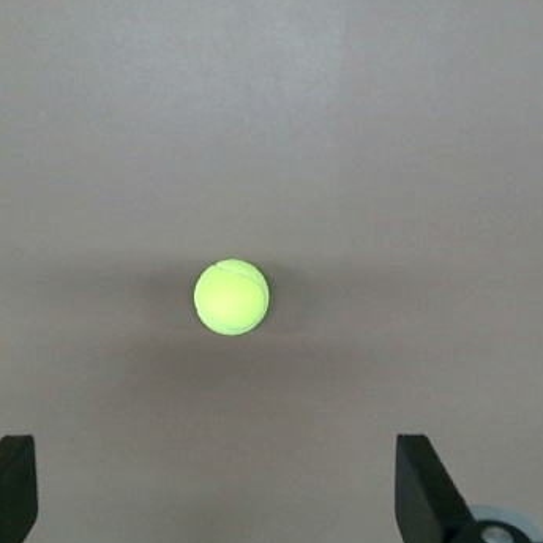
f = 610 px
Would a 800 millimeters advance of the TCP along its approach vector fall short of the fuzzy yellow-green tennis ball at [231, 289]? No.
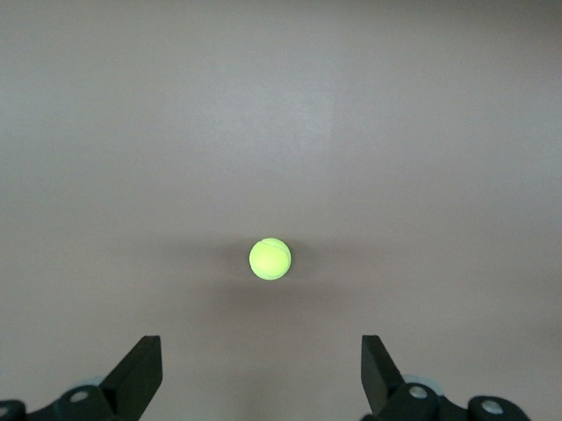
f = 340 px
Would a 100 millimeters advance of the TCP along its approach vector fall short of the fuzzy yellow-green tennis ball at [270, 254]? Yes.
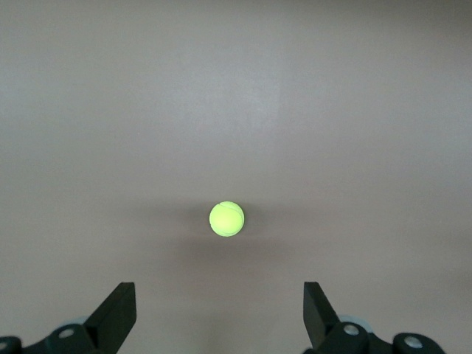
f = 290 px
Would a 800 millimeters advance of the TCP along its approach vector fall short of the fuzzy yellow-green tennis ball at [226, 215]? No.
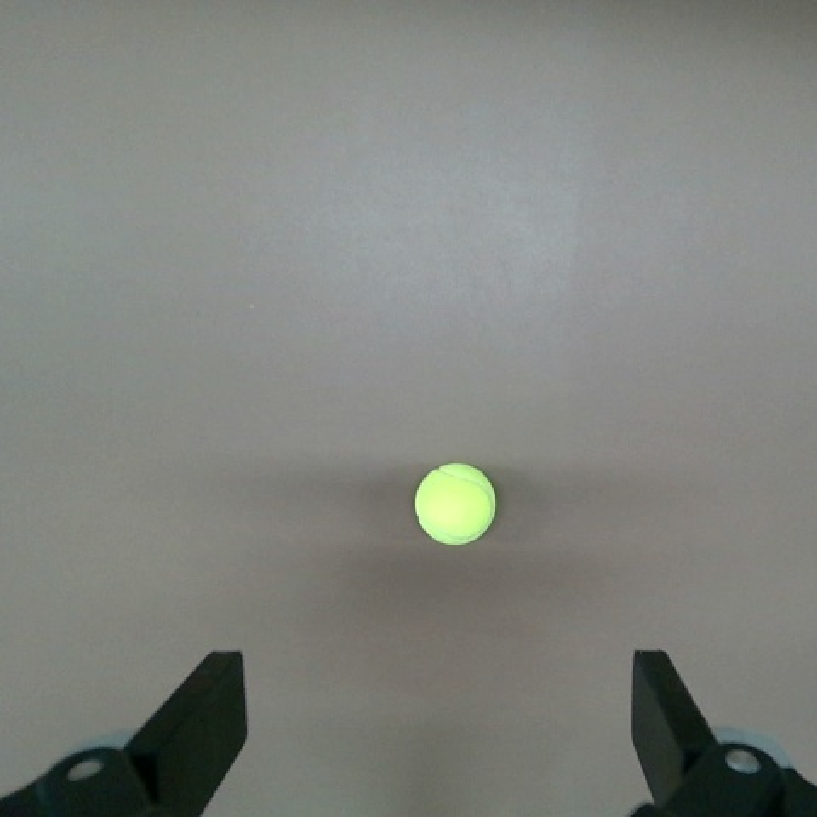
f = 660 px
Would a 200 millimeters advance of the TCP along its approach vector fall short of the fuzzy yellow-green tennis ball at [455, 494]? Yes.
